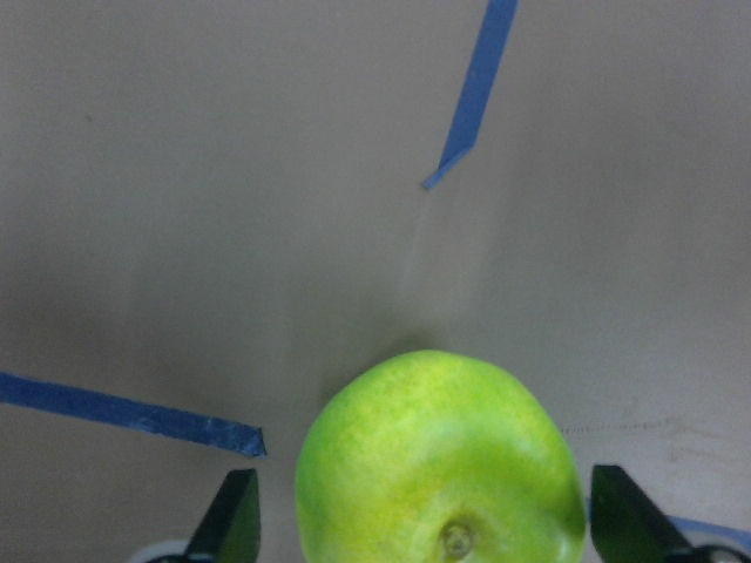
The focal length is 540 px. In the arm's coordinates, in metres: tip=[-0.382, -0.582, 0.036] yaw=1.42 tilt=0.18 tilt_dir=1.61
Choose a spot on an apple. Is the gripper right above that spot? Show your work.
Apple: at (434, 462)
Spot straight below the gripper: (420, 478)
Offset right in the image: about -0.002 m
Offset up in the image: about 0.015 m
Image right, in the arm's axes = (cos(yaw), sin(yaw)) = (cos(1.42), sin(1.42)) = (0.150, 0.989)
Image up, in the arm's axes = (-sin(yaw), cos(yaw)) = (-0.989, 0.150)
Move = offset right * image right + offset up * image up = -0.002 * (0.150, 0.989) + 0.015 * (-0.989, 0.150) = (-0.015, 0.000) m
Goal = tip + move = (-0.382, -0.582) + (-0.015, 0.000) = (-0.397, -0.582) m
Length of the move = sqrt((-0.015)^2 + 0.000^2) = 0.015 m
Lined up (within 0.02 m)? 0.015 < 0.02, so yes
